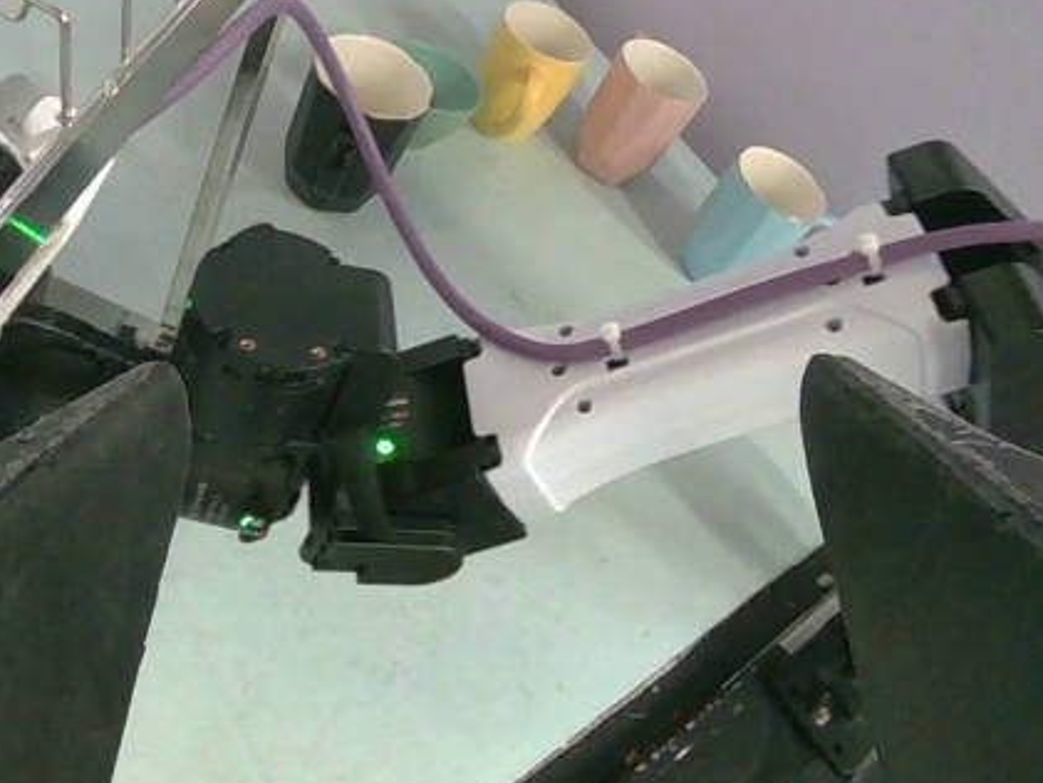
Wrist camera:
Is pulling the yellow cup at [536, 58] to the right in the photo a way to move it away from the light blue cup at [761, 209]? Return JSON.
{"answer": "no"}
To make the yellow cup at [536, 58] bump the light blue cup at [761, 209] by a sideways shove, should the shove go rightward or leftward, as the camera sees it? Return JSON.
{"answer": "rightward"}
